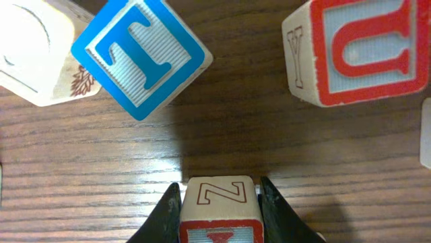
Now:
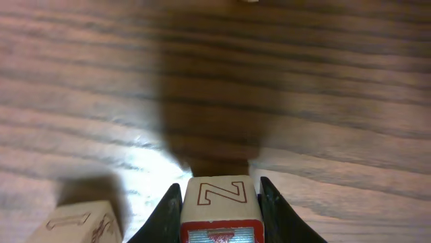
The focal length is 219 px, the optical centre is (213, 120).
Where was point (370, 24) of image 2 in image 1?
[89, 212]
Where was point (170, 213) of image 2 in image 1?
on the gripper
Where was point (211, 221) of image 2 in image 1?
moved
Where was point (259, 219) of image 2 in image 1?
on the gripper
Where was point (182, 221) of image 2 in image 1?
on the gripper
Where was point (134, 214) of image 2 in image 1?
out of view
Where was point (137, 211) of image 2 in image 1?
out of view
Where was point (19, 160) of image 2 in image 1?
out of view
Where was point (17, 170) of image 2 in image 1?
out of view
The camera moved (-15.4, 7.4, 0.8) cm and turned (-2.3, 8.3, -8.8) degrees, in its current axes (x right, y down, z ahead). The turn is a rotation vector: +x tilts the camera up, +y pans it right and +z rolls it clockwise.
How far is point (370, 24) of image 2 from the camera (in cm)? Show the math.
In image 1: (89, 212)
Lens distortion: small
With the camera's turn undone = (89, 212) rotated by (2.3, -8.3, 8.8) degrees = (32, 187)
Parallax in x = 32 − 370 = -338 px
Pixels from centre = 32 − 213 = -181 px
Depth = (focal length × move right − pixels from centre × move ahead) / parallax = (219 × (-15.4) − (-181) × 0.8) / (-338) = (-3372.6 − (-144.8)) / (-338) = -3227.8 / (-338) = 9.5 cm
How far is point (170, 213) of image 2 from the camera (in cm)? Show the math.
In image 1: it moves with the camera, so can't triangulate
Estimated depth ≈ 7.1 cm
